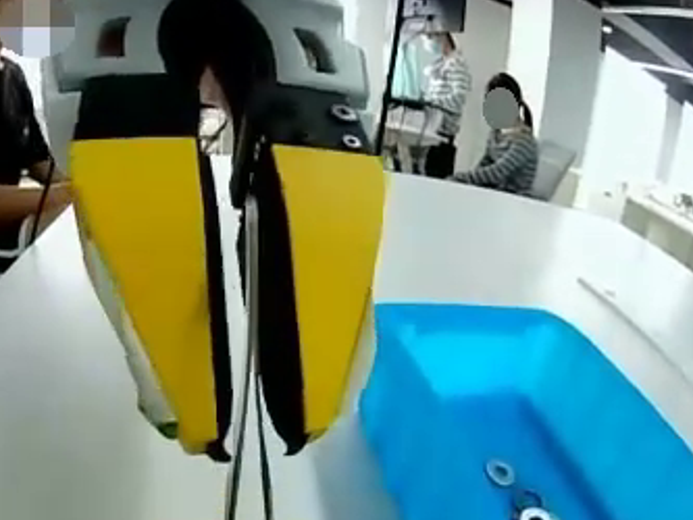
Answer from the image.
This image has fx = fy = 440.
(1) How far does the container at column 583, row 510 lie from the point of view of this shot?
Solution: 15.6 cm
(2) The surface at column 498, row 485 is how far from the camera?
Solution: 16.3 cm
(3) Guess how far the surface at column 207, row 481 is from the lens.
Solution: 14.3 cm
